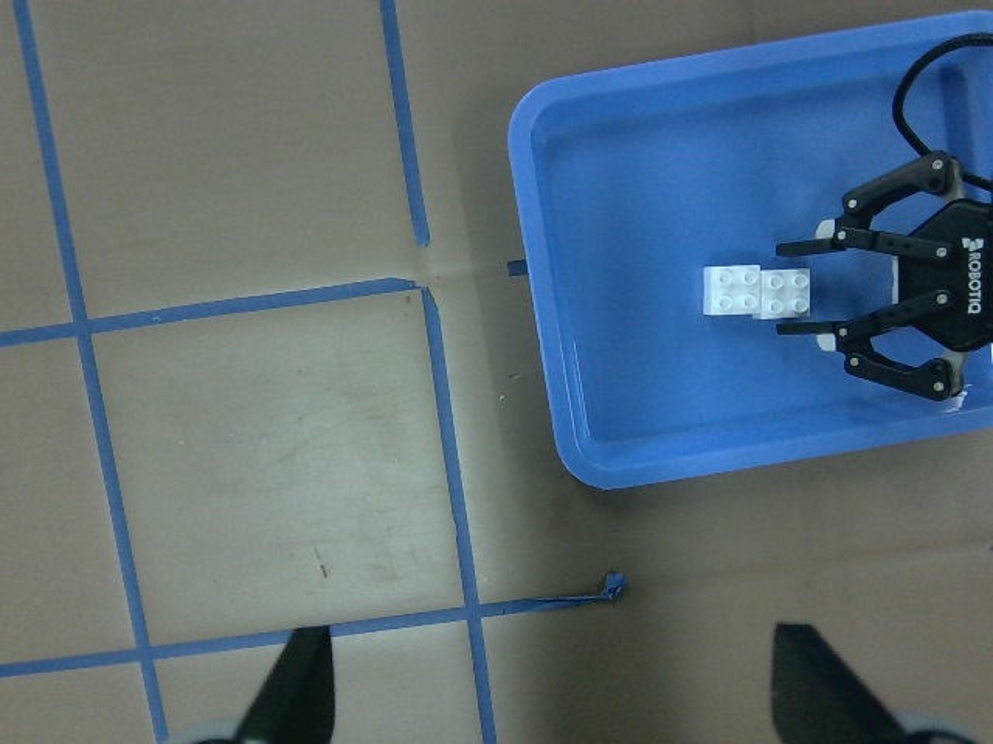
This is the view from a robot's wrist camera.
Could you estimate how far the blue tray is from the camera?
0.484 metres
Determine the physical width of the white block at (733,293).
0.035 metres
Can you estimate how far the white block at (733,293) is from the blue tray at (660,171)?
0.096 metres
